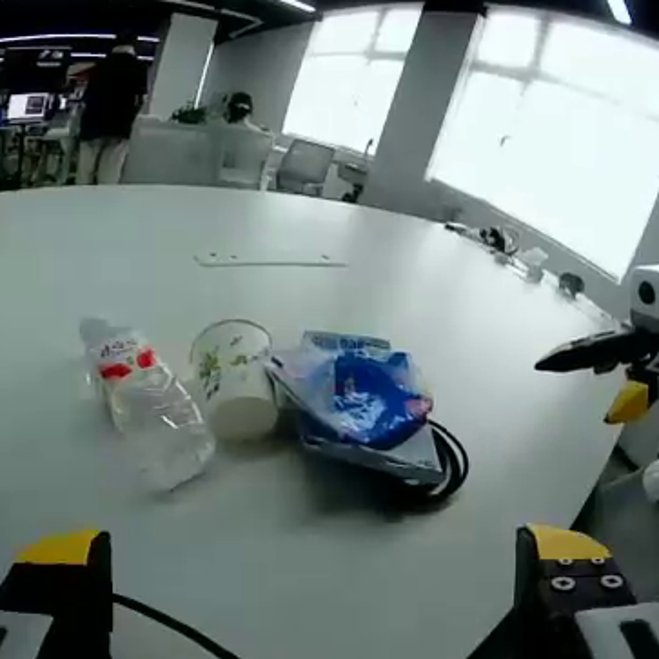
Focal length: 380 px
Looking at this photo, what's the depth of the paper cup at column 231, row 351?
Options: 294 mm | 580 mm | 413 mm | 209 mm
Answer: 294 mm
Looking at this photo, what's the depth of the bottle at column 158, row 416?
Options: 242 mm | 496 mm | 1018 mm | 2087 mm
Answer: 242 mm
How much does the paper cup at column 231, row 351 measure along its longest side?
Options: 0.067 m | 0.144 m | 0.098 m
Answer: 0.098 m
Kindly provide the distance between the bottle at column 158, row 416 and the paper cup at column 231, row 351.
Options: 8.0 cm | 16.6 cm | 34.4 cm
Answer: 8.0 cm
